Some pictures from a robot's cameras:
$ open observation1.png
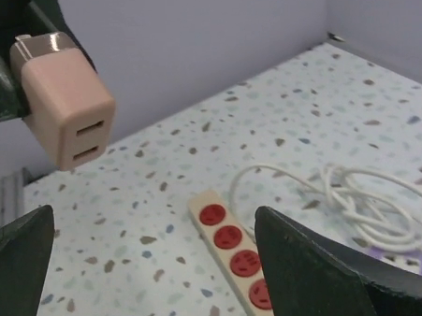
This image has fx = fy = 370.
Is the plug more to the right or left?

Left.

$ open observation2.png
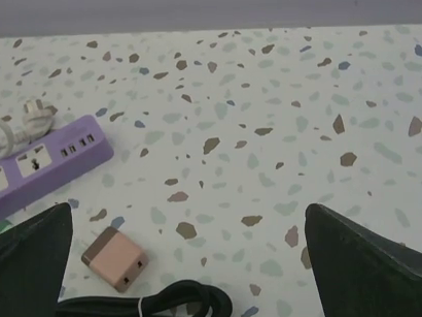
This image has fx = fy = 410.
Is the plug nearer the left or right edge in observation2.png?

Left.

